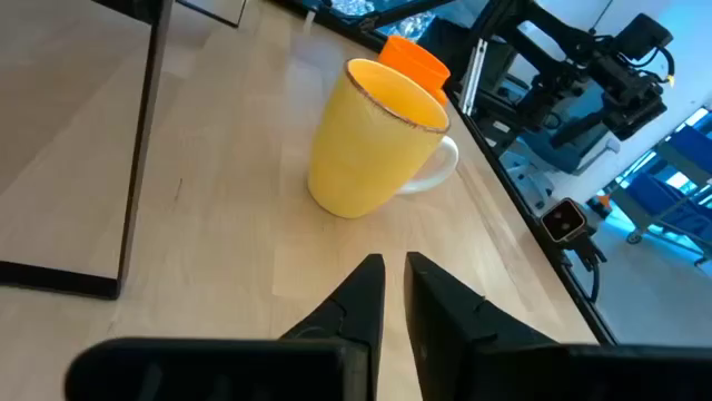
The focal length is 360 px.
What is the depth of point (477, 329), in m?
0.060
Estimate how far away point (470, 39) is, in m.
0.722
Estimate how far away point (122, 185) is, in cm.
20.9
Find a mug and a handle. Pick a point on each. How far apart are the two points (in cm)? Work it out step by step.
Mug: at (384, 126), depth ≈ 22.7 cm
Handle: at (434, 179), depth ≈ 30.9 cm
Difference in the image plane ≈ 5.6 cm
Depth difference = 30.9 − 22.7 = 8.2 cm
Straight-line distance = √(difference in the image plane² + depth difference²) = √(5.6² + 8.2²) = 9.9 cm
